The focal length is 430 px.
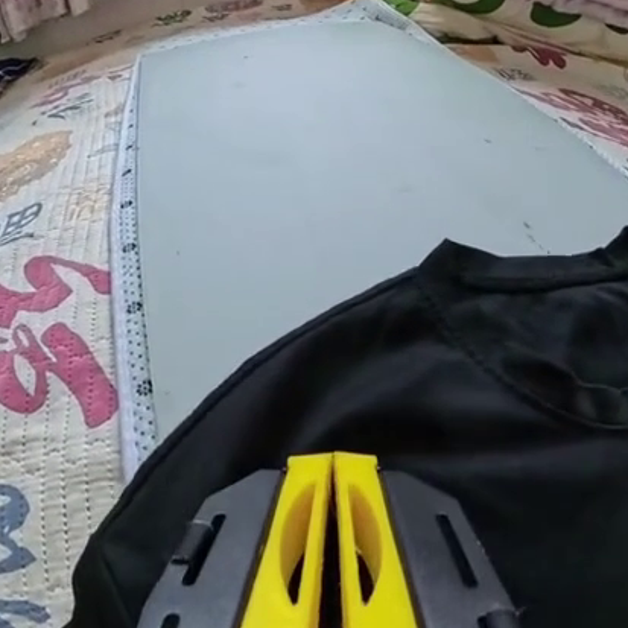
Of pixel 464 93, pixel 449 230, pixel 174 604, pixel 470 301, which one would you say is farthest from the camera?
pixel 464 93

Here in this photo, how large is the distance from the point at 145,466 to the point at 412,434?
0.419 ft

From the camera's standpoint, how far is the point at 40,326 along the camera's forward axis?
27.1cm

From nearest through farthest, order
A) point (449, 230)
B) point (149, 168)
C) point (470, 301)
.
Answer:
point (470, 301), point (449, 230), point (149, 168)

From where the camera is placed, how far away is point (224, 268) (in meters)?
0.28

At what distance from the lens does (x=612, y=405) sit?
0.622ft

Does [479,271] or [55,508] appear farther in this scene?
[479,271]

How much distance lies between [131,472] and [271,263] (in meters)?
0.15

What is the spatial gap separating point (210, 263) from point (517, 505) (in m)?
0.23

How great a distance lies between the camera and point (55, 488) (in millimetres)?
195

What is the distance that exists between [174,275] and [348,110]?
29.0 cm

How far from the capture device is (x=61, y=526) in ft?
0.60

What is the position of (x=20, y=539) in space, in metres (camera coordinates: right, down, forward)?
(-0.163, 0.108, 0.176)

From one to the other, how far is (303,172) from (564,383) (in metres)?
0.26

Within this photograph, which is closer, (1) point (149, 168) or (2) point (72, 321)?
(2) point (72, 321)

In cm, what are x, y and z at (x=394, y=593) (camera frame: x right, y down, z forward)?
(1.5, 5.1, 6.7)

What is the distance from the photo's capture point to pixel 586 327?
22.7 cm

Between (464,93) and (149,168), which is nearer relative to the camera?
(149,168)

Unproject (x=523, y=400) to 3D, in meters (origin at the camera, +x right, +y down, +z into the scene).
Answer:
(0.103, 0.037, 0.190)

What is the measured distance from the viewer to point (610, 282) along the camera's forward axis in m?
0.26

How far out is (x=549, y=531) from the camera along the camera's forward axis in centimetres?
14.8

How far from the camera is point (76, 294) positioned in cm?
28.9

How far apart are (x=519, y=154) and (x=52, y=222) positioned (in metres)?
0.44
